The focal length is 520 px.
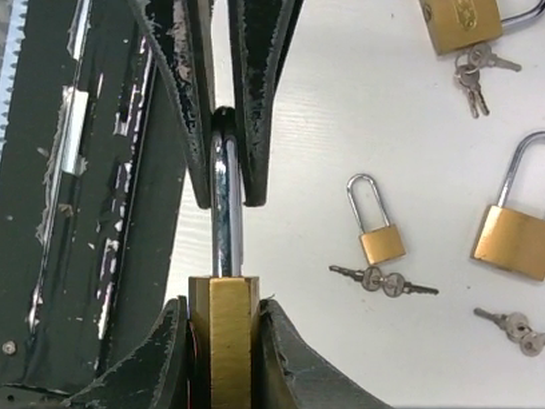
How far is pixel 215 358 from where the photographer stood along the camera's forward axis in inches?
4.15

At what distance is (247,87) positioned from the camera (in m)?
0.114

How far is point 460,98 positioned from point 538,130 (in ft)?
0.221

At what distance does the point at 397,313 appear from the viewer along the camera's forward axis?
0.423m

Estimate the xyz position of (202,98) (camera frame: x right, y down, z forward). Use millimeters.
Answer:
(-15, -23, 116)

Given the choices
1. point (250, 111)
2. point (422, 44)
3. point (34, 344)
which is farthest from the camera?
point (422, 44)

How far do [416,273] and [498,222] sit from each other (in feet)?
0.241

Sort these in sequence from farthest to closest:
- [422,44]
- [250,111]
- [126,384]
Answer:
[422,44], [250,111], [126,384]

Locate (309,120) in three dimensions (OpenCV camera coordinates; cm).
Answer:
(2.9, -6.8, 44.0)

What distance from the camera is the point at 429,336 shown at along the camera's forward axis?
1.381 ft

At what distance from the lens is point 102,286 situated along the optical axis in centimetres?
42.3

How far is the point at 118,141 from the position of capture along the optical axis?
436 mm

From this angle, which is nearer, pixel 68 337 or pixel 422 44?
pixel 68 337

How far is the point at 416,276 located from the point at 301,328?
0.334 feet

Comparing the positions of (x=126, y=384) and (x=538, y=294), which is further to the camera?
(x=538, y=294)

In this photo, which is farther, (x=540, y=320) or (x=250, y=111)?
(x=540, y=320)

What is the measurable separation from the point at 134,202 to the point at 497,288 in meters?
0.305

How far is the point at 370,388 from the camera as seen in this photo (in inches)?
16.39

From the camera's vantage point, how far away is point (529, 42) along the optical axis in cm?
44.6

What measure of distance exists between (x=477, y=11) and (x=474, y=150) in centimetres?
10.8

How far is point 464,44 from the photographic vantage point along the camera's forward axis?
43.3 centimetres

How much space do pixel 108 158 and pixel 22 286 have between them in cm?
13.0

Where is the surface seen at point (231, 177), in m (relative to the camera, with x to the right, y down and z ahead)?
(-0.009, -0.006, 0.120)
